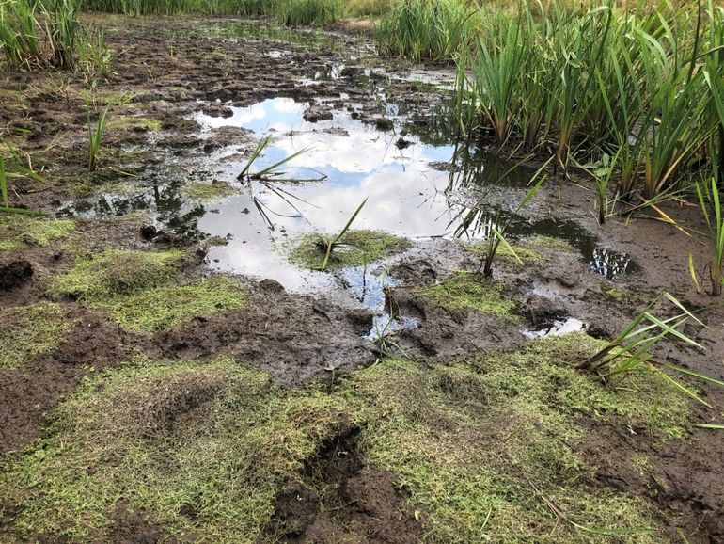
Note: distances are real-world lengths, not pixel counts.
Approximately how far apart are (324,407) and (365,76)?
20.5ft

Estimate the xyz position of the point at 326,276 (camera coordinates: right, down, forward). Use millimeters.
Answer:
(-157, 19, 2264)

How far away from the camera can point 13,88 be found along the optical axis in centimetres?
470

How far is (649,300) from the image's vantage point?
2.17 meters

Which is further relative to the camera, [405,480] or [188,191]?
[188,191]

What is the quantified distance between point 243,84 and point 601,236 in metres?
4.34

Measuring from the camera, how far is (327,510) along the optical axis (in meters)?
1.21

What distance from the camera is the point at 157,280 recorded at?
2.10m

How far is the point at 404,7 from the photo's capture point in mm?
8094

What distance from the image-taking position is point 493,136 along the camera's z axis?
13.9 feet

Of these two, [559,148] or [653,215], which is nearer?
[653,215]

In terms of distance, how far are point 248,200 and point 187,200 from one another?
1.12 ft

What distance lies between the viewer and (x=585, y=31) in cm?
342

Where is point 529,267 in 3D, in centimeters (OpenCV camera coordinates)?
(79, -2, 239)

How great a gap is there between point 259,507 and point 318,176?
2.53 m

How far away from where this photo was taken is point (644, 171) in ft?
10.4

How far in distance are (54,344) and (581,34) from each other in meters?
3.24

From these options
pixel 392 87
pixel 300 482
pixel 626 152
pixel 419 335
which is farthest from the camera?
pixel 392 87

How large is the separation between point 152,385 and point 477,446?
0.94 m

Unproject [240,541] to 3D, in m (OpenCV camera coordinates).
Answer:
(-0.27, 0.59, 1.11)

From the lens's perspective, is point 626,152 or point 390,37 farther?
point 390,37

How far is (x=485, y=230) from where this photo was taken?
2.82m

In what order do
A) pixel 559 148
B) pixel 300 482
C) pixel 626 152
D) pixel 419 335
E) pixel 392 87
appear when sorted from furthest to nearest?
1. pixel 392 87
2. pixel 559 148
3. pixel 626 152
4. pixel 419 335
5. pixel 300 482
